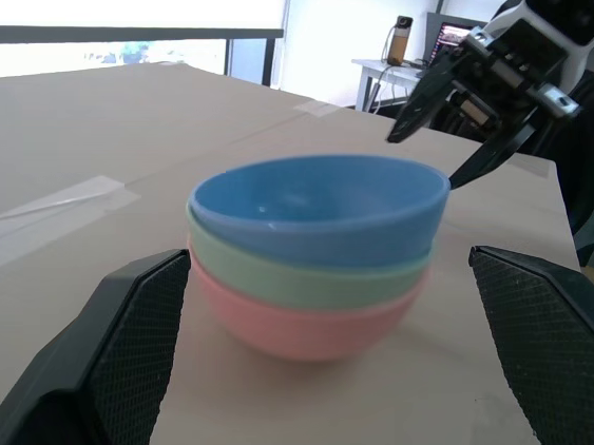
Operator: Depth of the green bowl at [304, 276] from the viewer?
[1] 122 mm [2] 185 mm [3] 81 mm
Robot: 2
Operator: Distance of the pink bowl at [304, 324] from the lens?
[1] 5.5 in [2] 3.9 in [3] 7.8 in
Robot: 3
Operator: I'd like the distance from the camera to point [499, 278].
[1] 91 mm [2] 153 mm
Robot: 1
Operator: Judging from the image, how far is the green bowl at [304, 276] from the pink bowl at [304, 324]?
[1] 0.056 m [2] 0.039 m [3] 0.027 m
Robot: 3
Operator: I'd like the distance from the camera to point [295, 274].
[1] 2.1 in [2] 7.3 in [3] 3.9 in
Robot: 2
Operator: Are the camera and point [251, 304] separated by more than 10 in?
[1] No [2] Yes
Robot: 1
